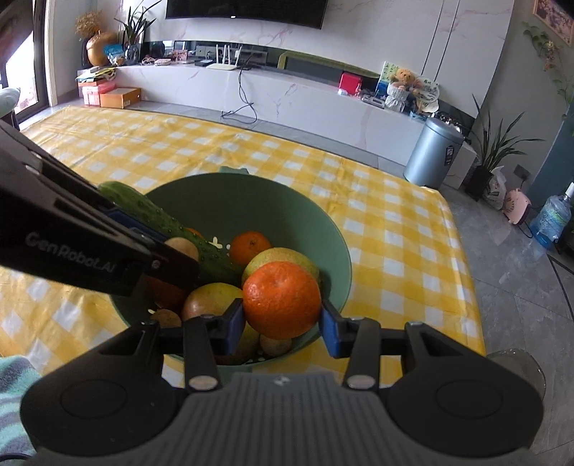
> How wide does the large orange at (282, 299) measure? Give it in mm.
About 40 mm.
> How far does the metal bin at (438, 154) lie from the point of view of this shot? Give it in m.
About 1.235 m.
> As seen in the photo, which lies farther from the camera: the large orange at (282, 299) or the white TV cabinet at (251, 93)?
The white TV cabinet.
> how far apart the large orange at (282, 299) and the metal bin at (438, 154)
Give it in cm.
About 148.0 cm.
